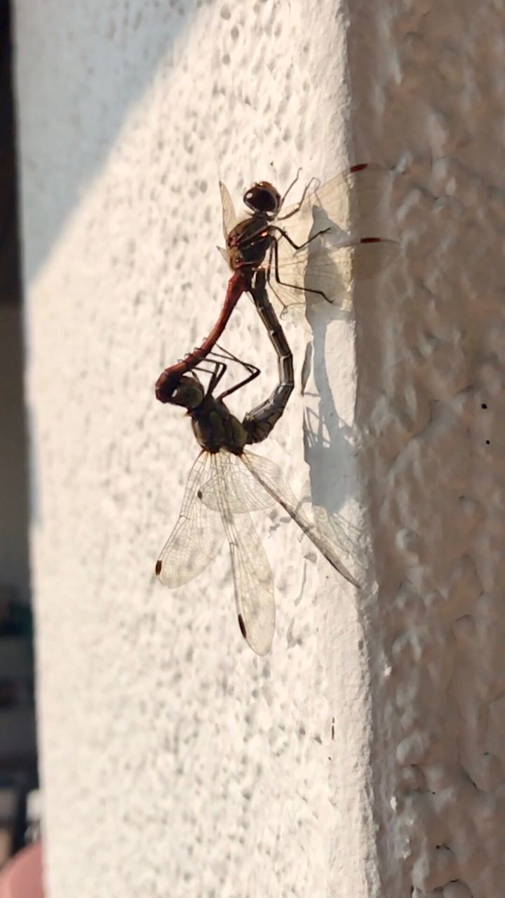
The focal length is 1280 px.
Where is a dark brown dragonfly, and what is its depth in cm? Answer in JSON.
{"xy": [235, 499], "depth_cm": 18.1}
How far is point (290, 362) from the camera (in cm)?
16.3
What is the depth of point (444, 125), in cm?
14.8
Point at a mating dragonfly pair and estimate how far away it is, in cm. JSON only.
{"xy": [227, 438], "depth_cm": 17.2}
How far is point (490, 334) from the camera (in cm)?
15.2
